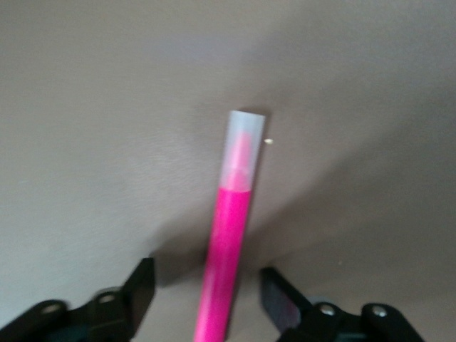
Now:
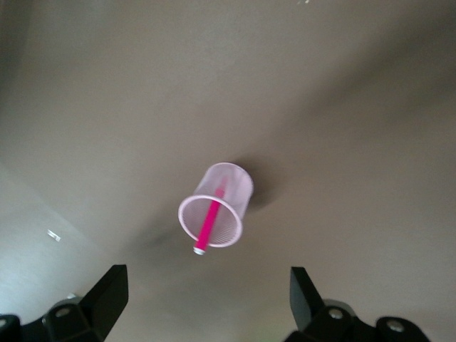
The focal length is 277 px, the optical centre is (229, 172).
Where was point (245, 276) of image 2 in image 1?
out of view
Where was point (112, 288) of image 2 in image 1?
on the gripper
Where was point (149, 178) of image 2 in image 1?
out of view
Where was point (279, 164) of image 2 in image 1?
out of view
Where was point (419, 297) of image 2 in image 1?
out of view
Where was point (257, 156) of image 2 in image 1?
out of view
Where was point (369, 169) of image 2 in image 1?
out of view
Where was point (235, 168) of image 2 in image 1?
out of view
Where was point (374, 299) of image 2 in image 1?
out of view
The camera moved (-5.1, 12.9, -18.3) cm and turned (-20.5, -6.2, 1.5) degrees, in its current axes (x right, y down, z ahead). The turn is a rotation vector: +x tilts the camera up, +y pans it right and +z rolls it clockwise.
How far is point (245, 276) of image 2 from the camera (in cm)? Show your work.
Same point in image 1: out of view, so can't triangulate
Depth ≈ 55.9 cm
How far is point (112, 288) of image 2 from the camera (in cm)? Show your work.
Same point in image 1: it moves with the camera, so can't triangulate
Depth ≈ 13.0 cm
